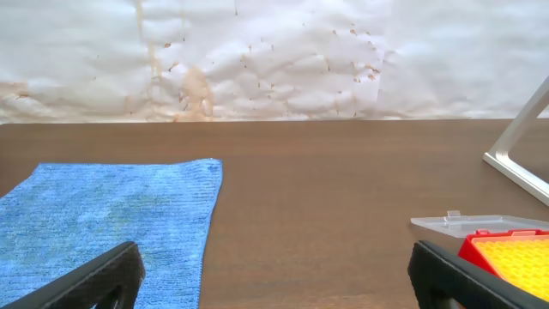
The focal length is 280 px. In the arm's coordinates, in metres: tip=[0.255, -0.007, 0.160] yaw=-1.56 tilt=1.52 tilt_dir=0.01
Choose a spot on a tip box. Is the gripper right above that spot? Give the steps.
Tip box: at (515, 257)
Going straight down, the gripper lands: below the picture
Offset right in the picture ≈ 0.218 m
Offset up in the picture ≈ 0.121 m
Picture right, in the arm's axes = (cos(yaw), sin(yaw)) = (cos(-1.56), sin(-1.56)) = (0.011, -1.000)
Picture up, in the arm's axes = (-sin(yaw), cos(yaw)) = (1.000, 0.011)
Move = offset right · picture right + offset up · picture up = 0.218 · (0.011, -1.000) + 0.121 · (1.000, 0.011) = (0.123, -0.217) m
Goal = tip + move = (0.255, -0.007) + (0.123, -0.217) = (0.378, -0.224) m
Length of the move = √(0.123² + (-0.217)²) = 0.249 m
Lined up (within 0.02 m)? 0.249 ≥ 0.02, so no
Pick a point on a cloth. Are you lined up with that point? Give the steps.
Cloth: at (104, 224)
Going straight down, the gripper lands: below the picture
Offset right in the picture ≈ -0.208 m
Offset up in the picture ≈ 0.170 m
Picture right, in the arm's axes = (cos(yaw), sin(yaw)) = (cos(-1.56), sin(-1.56)) = (0.011, -1.000)
Picture up, in the arm's axes = (-sin(yaw), cos(yaw)) = (1.000, 0.011)
Move = offset right · picture right + offset up · picture up = -0.208 · (0.011, -1.000) + 0.170 · (1.000, 0.011) = (0.168, 0.210) m
Goal = tip + move = (0.255, -0.007) + (0.168, 0.210) = (0.423, 0.203) m
Length of the move = √(0.168² + 0.210²) = 0.269 m
Lined up (within 0.02 m)? 0.269 ≥ 0.02, so no
